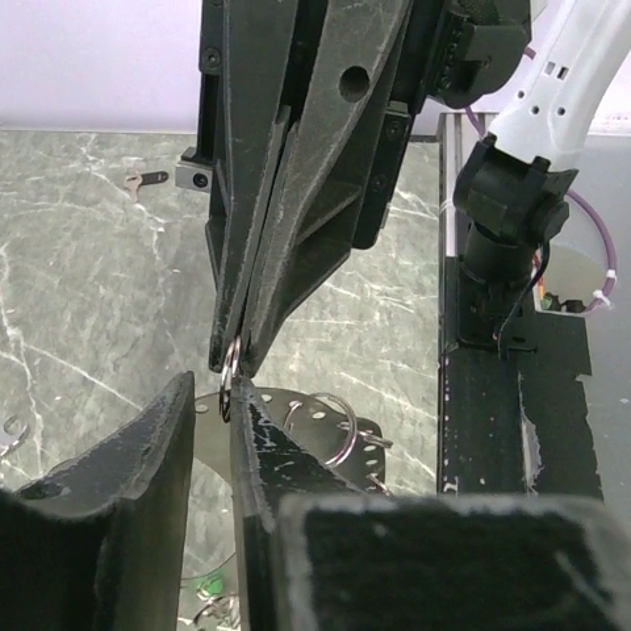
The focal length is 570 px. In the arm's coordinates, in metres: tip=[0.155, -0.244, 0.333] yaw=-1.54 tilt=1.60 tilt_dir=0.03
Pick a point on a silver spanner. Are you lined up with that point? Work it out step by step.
Silver spanner: pixel (5, 441)
Going straight down, the gripper lands: below the picture
Error right in the picture: about -0.246 m
Error up in the picture: about 0.168 m
Picture right, in the arm's axes = (cos(yaw), sin(yaw)) = (cos(-1.54), sin(-1.54)) = (0.031, -1.000)
Picture up, in the arm's axes = (-sin(yaw), cos(yaw)) = (1.000, 0.031)
Move = error right * picture right + error up * picture up = -0.246 * (0.031, -1.000) + 0.168 * (1.000, 0.031) = (0.160, 0.251) m
New position = tip + move = (0.155, -0.244) + (0.160, 0.251) = (0.315, 0.007) m
Distance to move = sqrt(0.160^2 + 0.251^2) = 0.298 m
Lined up (within 0.02 m)? 0.298 >= 0.02, so no
